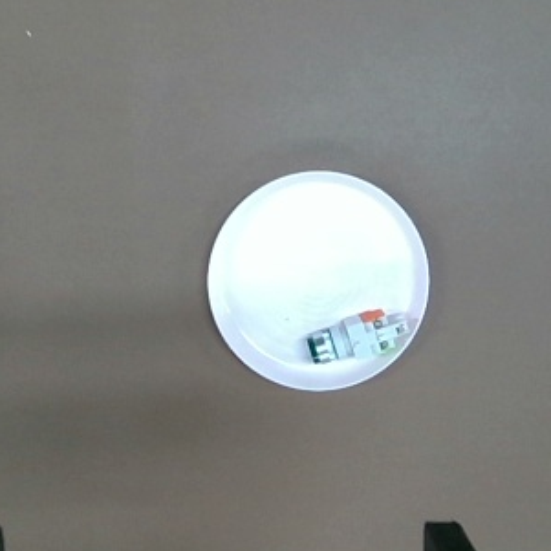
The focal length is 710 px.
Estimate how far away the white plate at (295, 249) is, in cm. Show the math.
Real size ≈ 18.6 cm
Edge pixels: (240, 359), (396, 202)
Apparent size = sqrt((396 - 240)^2 + (359 - 202)^2) = 221 px
Distance from the camera = focal length * real size / apparent size = 710 * 18.6 / 221 = 59.8 cm
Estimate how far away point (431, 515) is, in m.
0.630
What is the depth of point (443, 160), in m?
0.592
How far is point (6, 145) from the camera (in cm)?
60.0
